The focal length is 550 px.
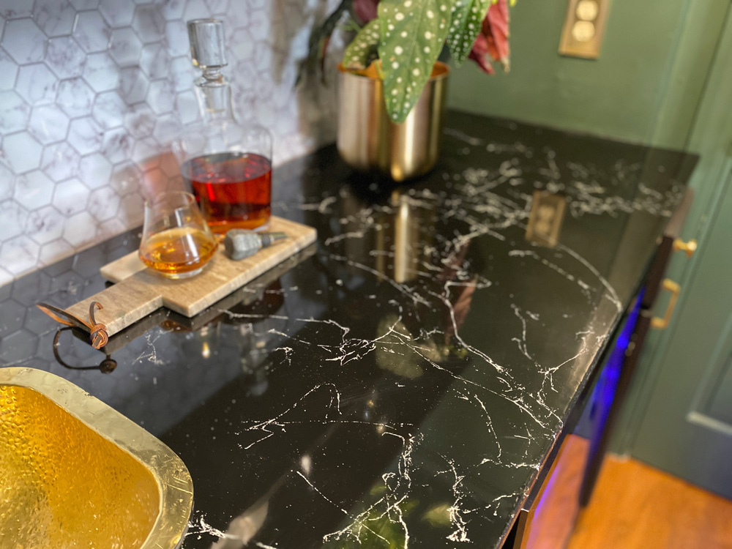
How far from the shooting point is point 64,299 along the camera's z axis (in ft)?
2.84

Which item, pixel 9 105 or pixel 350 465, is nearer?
pixel 350 465

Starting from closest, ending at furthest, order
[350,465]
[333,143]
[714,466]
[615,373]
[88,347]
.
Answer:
[350,465]
[88,347]
[615,373]
[333,143]
[714,466]

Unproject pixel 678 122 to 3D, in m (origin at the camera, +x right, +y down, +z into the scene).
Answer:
(0.79, -0.38, 1.39)

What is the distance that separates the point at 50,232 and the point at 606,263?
3.15 feet

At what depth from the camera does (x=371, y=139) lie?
46.2 inches

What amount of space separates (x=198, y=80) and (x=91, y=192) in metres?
0.27

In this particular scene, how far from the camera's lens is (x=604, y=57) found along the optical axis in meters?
1.38

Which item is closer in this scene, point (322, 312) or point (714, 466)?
point (322, 312)

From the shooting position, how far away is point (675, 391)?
1.70m

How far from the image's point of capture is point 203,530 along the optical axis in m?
0.55

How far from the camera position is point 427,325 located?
817 millimetres

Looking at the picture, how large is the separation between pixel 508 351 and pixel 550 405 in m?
0.11

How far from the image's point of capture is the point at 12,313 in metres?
0.84

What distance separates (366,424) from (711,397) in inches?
56.6

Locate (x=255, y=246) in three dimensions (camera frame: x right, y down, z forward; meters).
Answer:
(-0.19, -0.05, 0.93)

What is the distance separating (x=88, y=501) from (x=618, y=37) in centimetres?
145

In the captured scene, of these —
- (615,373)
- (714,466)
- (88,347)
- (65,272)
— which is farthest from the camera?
(714,466)

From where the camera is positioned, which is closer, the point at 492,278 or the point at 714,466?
the point at 492,278

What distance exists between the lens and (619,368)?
4.19 feet

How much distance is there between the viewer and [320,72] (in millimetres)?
1360

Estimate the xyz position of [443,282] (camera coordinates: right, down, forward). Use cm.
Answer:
(13, 1, 92)

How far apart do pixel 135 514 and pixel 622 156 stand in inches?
51.7
